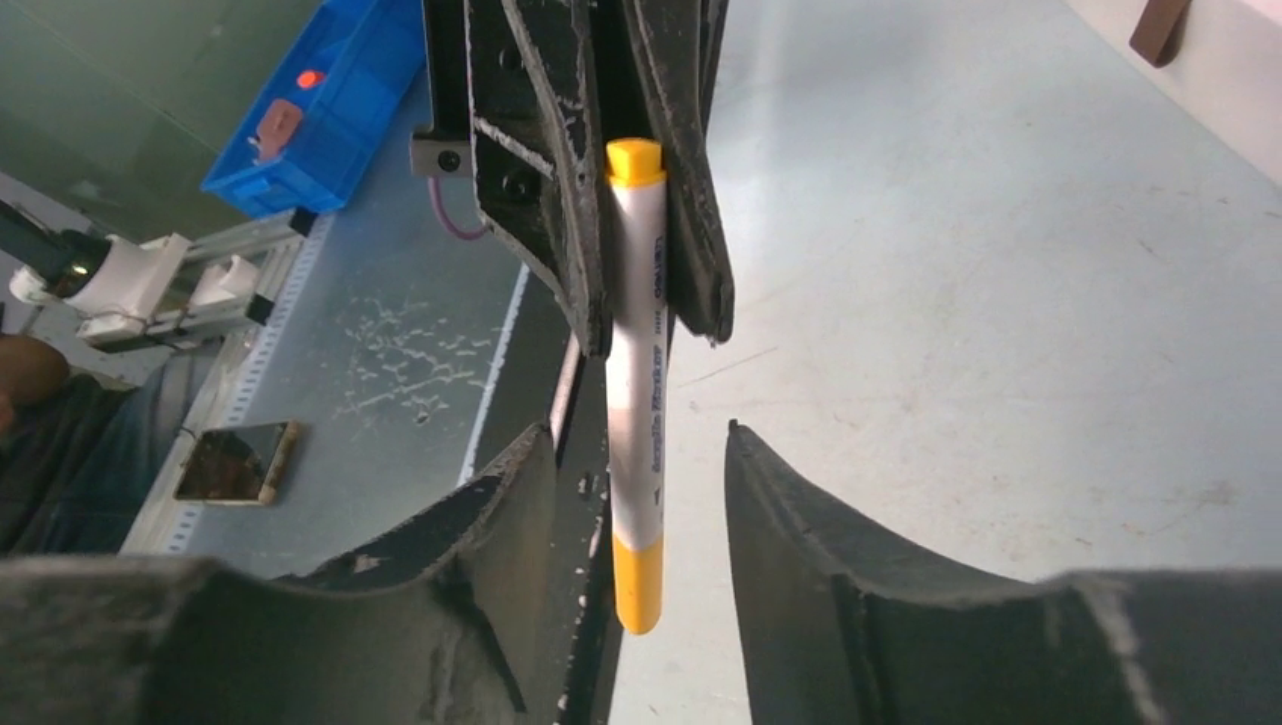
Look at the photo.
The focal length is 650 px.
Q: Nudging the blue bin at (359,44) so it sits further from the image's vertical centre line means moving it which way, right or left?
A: Left.
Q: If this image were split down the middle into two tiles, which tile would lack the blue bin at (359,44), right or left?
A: Right.
